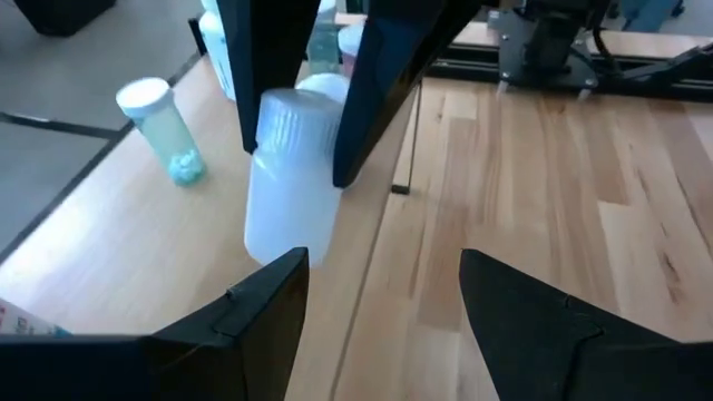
If the white cap at <145, 95> and the white bottle at <293, 194> were packed in a box in reverse order from how the photo shows them, which side would the white bottle at <293, 194> be on, right or left?
A) left
B) right
Answer:
A
Suppose a leash fixed at the camera lets a toy go as far as the white cap at <145, 95> at most. Could the toy get to the white bottle at <293, 194>?
A) no
B) yes
Answer:
B
With sorted(objs, key=lambda o: o.x), would the white cap at <145, 95> appear before or after a detection at the image's centre column?
A) before
B) after
Answer:
A
